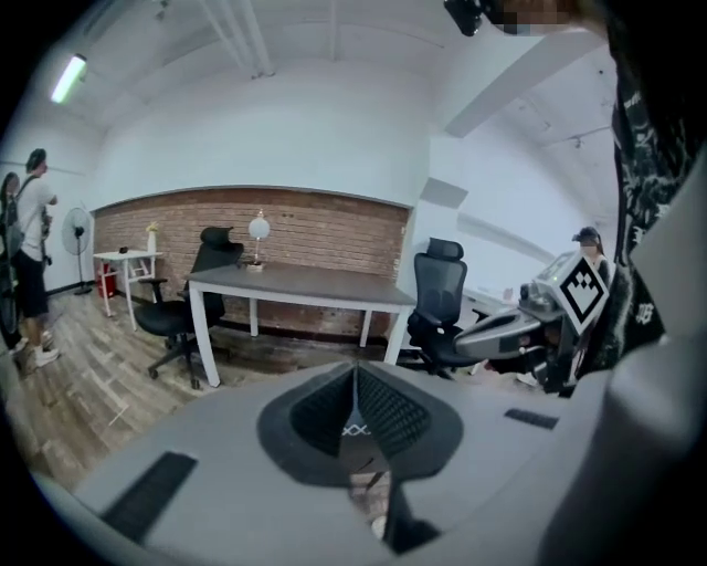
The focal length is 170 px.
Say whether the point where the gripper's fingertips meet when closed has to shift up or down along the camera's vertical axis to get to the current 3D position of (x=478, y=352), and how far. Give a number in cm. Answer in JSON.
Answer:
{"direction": "down", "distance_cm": 2.4}

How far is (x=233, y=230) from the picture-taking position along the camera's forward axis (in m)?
1.288

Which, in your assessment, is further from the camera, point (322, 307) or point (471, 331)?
point (322, 307)

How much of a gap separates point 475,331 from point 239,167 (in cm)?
177.5

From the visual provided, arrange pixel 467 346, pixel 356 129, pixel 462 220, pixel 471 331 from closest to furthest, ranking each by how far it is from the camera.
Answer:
1. pixel 467 346
2. pixel 471 331
3. pixel 356 129
4. pixel 462 220

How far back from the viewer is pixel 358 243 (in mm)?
1430

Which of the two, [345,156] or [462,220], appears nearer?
[345,156]

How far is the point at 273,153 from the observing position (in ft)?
3.526

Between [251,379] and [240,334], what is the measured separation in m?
0.644

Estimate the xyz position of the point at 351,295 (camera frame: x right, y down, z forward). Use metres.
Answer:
(-0.006, 0.052, 0.735)

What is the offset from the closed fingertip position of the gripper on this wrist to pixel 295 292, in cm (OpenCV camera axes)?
(-25.6, -1.8, 58.0)

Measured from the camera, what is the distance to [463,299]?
5.048 feet

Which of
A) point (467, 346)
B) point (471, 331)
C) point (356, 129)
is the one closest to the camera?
point (467, 346)

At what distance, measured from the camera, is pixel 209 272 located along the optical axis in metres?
0.740

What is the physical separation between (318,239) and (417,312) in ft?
3.222

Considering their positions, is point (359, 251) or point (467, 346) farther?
point (359, 251)

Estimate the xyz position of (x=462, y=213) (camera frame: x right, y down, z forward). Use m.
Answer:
(1.012, -0.652, 1.307)

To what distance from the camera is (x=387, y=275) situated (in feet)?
4.993

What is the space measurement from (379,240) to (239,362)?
5.037 ft

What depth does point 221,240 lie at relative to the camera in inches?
42.34

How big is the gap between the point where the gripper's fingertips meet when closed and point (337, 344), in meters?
1.571

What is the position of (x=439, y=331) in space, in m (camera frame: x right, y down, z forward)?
(0.643, 0.352, 1.134)

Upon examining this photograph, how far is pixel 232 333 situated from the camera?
54.42 inches

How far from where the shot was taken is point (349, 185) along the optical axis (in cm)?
119.8

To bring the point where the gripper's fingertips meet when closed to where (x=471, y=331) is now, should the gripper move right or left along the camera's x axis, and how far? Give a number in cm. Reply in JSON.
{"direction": "right", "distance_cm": 15.3}

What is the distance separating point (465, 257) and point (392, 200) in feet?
3.164

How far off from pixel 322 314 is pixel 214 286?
0.987m
